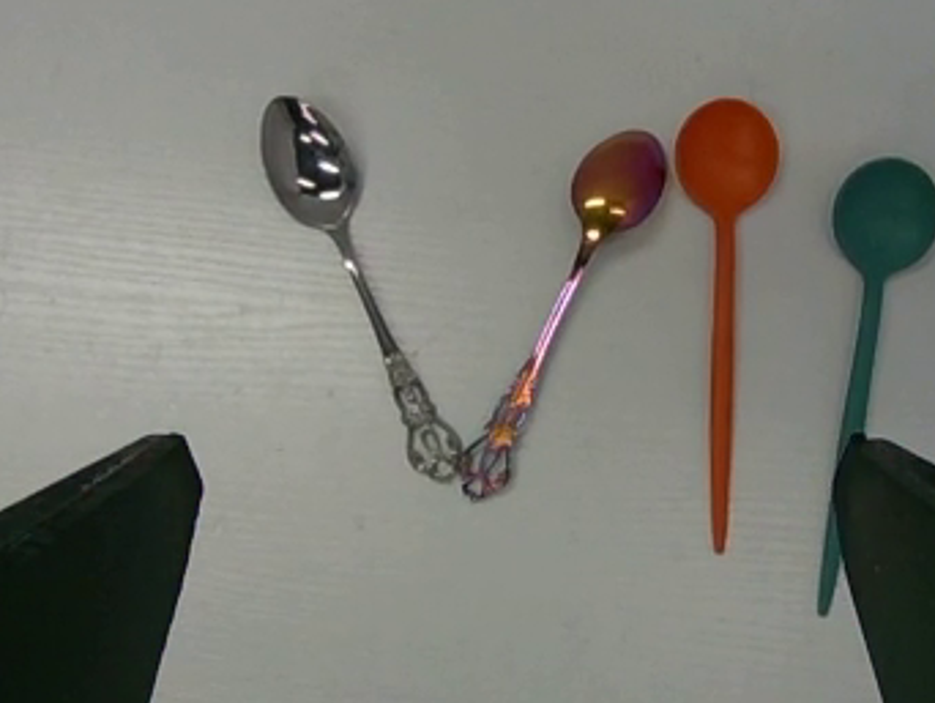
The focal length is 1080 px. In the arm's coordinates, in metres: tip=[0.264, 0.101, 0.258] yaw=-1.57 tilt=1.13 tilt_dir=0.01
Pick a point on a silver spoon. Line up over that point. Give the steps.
Silver spoon: pixel (348, 266)
Spot straight below the gripper: (525, 557)
Gap right in the picture ≈ -0.069 m
Gap up in the picture ≈ 0.112 m
Picture right, in the arm's axes = (cos(yaw), sin(yaw)) = (cos(-1.57), sin(-1.57)) = (0.001, -1.000)
Picture up, in the arm's axes = (-sin(yaw), cos(yaw)) = (1.000, 0.001)
Move = gap right × picture right + gap up × picture up = -0.069 × (0.001, -1.000) + 0.112 × (1.000, 0.001) = (0.112, 0.069) m
Goal = tip + move = (0.264, 0.101) + (0.112, 0.069) = (0.376, 0.170) m
Length of the move = √(0.112² + 0.069²) = 0.132 m
Already lined up (within 0.02 m)? 0.132 ≥ 0.02, so no
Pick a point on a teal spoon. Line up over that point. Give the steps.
Teal spoon: pixel (873, 315)
Spot straight below the gripper: (525, 557)
Gap right in the picture ≈ 0.134 m
Gap up in the picture ≈ 0.090 m
Picture right, in the arm's axes = (cos(yaw), sin(yaw)) = (cos(-1.57), sin(-1.57)) = (0.001, -1.000)
Picture up, in the arm's axes = (-sin(yaw), cos(yaw)) = (1.000, 0.001)
Move = gap right × picture right + gap up × picture up = 0.134 × (0.001, -1.000) + 0.090 × (1.000, 0.001) = (0.090, -0.134) m
Goal = tip + move = (0.264, 0.101) + (0.090, -0.134) = (0.354, -0.033) m
Length of the move = √(0.090² + (-0.134)²) = 0.161 m
Already lined up (within 0.02 m)? 0.161 ≥ 0.02, so no
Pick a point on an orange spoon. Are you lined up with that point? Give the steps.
Orange spoon: pixel (723, 288)
Spot straight below the gripper: (525, 557)
Gap right in the picture ≈ 0.077 m
Gap up in the picture ≈ 0.102 m
Picture right, in the arm's axes = (cos(yaw), sin(yaw)) = (cos(-1.57), sin(-1.57)) = (0.001, -1.000)
Picture up, in the arm's axes = (-sin(yaw), cos(yaw)) = (1.000, 0.001)
Move = gap right × picture right + gap up × picture up = 0.077 × (0.001, -1.000) + 0.102 × (1.000, 0.001) = (0.102, -0.077) m
Goal = tip + move = (0.264, 0.101) + (0.102, -0.077) = (0.366, 0.024) m
Length of the move = √(0.102² + (-0.077)²) = 0.128 m
Lined up (within 0.02 m)? 0.128 ≥ 0.02, so no
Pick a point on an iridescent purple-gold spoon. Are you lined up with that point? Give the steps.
Iridescent purple-gold spoon: pixel (572, 274)
Spot straight below the gripper: (525, 557)
Gap right in the picture ≈ 0.019 m
Gap up in the picture ≈ 0.107 m
Picture right, in the arm's axes = (cos(yaw), sin(yaw)) = (cos(-1.57), sin(-1.57)) = (0.001, -1.000)
Picture up, in the arm's axes = (-sin(yaw), cos(yaw)) = (1.000, 0.001)
Move = gap right × picture right + gap up × picture up = 0.019 × (0.001, -1.000) + 0.107 × (1.000, 0.001) = (0.107, -0.019) m
Goal = tip + move = (0.264, 0.101) + (0.107, -0.019) = (0.371, 0.082) m
Length of the move = √(0.107² + (-0.019)²) = 0.109 m
Lined up (within 0.02 m)? 0.109 ≥ 0.02, so no
